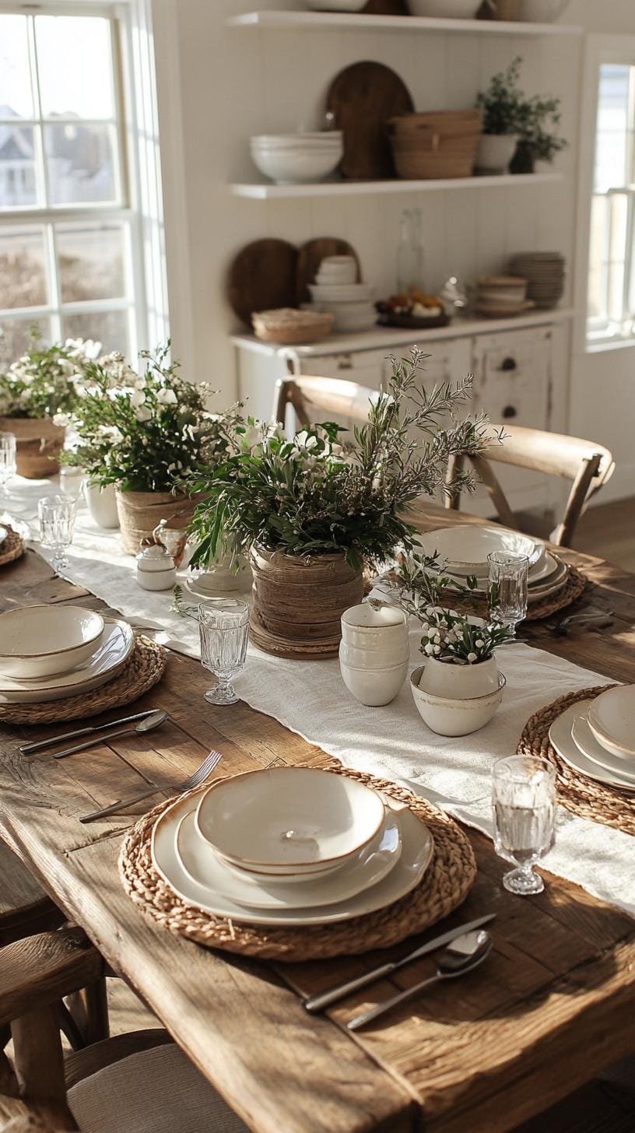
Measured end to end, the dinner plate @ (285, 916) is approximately 0.26 m.
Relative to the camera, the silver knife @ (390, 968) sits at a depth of 1.65 m.
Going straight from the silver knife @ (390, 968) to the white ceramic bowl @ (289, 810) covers 0.25 m.
